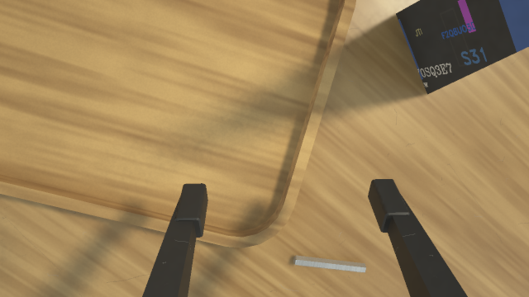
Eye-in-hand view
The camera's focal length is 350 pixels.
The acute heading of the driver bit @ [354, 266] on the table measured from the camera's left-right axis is 10 degrees.
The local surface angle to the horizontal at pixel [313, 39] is 0 degrees.
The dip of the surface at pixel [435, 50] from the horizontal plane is 90 degrees.
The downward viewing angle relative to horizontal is 81 degrees.
